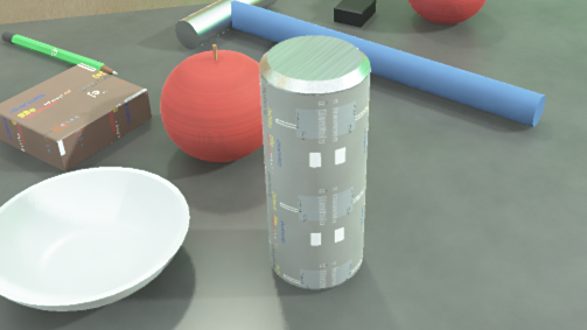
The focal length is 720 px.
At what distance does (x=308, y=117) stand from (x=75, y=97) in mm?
251

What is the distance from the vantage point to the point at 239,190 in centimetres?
47.5

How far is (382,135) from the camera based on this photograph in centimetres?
52.0

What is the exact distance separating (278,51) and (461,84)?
0.762 ft

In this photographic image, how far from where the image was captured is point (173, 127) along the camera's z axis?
46.9cm

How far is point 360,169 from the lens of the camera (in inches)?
14.29

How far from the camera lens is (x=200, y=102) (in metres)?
0.453

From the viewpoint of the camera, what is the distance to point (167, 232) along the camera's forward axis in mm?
427

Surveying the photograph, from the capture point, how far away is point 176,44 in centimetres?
63.7

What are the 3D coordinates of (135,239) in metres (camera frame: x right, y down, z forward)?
(-0.091, 0.043, 0.436)

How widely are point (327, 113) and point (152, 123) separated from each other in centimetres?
24.2

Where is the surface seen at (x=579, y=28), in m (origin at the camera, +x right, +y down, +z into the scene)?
(0.270, -0.129, 0.652)

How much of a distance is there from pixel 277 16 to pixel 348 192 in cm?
29.7

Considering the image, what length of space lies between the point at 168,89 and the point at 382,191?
0.499 ft

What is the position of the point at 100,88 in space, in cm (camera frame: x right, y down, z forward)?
(-13.7, -5.6, 53.2)

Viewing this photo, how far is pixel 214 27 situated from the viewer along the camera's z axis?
62.7 centimetres

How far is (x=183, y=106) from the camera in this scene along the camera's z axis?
458mm
